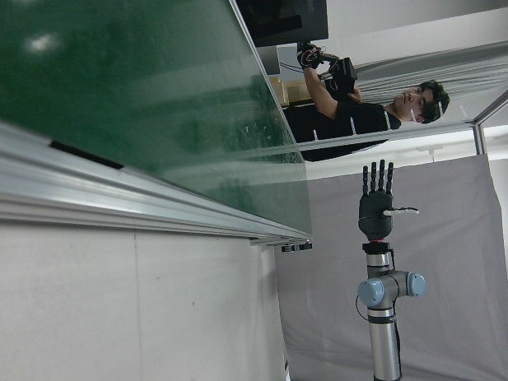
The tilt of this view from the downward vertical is 79°.
